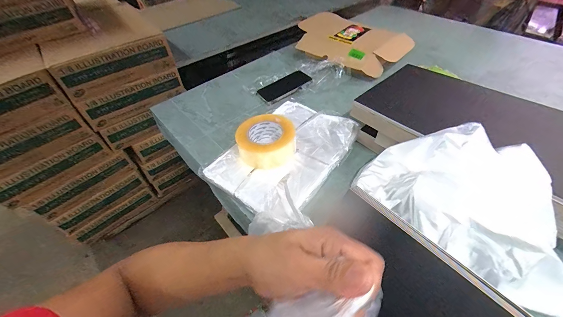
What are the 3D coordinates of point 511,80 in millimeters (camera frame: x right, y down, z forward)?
(722, -246, 786)

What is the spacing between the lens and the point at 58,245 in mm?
1314

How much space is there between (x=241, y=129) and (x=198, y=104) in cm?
28.3

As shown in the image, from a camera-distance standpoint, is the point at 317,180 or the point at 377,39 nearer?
the point at 317,180

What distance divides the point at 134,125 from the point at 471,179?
130.4 centimetres

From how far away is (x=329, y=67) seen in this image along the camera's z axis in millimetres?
781

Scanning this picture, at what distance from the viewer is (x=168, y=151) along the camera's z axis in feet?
4.528

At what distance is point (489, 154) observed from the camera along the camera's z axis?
38.3cm

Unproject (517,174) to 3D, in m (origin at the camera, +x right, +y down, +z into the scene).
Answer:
(0.348, 0.023, 0.369)

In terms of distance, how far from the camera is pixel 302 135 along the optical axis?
61.6 centimetres

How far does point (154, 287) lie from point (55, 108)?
1147 mm

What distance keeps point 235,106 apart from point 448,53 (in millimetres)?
777

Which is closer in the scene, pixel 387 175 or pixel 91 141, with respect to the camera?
pixel 387 175

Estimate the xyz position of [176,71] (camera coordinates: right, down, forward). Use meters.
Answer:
(-0.506, -0.419, 1.204)

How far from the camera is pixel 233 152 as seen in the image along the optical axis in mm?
595

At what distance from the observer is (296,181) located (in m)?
0.515

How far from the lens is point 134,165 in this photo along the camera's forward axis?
52.73 inches

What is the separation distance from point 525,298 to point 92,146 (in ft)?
4.851

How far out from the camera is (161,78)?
3.881ft

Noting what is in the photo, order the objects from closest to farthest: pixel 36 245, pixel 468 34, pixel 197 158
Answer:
pixel 197 158, pixel 468 34, pixel 36 245

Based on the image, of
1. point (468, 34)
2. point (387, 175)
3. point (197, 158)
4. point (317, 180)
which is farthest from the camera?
point (468, 34)

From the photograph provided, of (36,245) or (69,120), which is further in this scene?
(36,245)

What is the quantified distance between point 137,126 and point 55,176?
1.360 ft
